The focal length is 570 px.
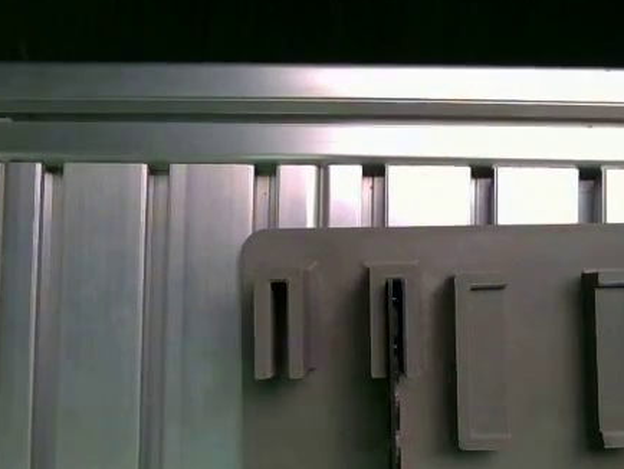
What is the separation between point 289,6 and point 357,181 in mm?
841

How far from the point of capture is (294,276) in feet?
0.581

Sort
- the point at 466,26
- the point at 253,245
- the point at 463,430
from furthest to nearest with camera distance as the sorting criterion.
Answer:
the point at 466,26
the point at 253,245
the point at 463,430

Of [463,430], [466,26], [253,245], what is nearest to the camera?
[463,430]

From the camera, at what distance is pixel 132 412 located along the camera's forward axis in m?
0.204

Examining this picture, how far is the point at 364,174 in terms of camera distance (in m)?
0.209

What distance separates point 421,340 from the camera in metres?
0.193

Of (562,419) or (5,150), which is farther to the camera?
(5,150)

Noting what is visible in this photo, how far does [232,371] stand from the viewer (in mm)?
202

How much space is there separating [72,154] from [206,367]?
0.091 m

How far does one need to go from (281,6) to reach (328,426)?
35.11 inches

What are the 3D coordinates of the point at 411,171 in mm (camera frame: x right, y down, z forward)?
(36, -22, 206)

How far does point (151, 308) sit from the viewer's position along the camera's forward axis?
20.7cm

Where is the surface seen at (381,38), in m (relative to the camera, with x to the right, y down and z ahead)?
(0.116, -0.323, 0.958)

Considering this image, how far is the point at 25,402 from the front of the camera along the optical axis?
8.16 inches

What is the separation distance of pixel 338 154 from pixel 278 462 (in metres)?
0.111

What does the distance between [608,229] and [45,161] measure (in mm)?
204

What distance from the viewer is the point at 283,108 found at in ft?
0.695

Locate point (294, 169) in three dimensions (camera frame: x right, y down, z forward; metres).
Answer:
(-0.006, -0.023, 0.209)

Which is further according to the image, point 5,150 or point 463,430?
point 5,150

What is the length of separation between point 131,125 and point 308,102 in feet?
0.212

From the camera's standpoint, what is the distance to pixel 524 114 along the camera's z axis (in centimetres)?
20.8

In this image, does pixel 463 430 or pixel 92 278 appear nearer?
pixel 463 430
